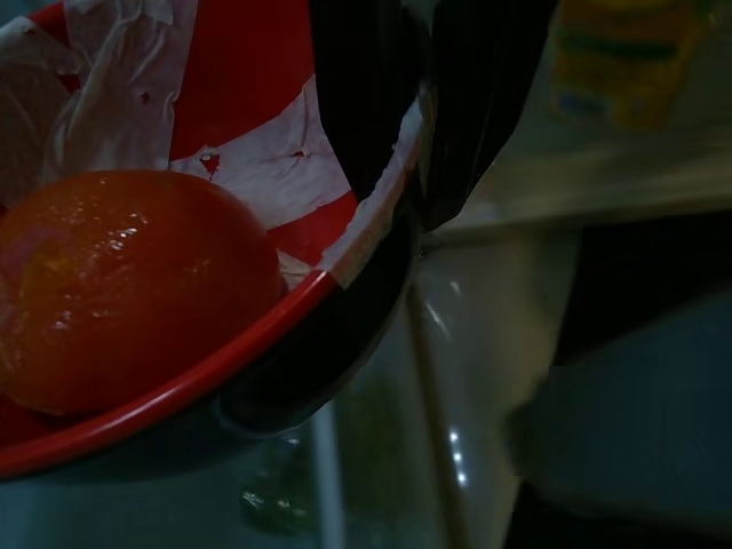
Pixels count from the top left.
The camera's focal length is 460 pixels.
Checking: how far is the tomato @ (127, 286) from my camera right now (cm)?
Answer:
8.5
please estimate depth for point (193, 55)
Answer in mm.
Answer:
130
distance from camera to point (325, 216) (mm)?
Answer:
120
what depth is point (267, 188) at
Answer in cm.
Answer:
13.1
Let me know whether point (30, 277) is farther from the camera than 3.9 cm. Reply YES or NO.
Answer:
YES
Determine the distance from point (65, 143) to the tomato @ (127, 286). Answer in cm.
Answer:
7.1
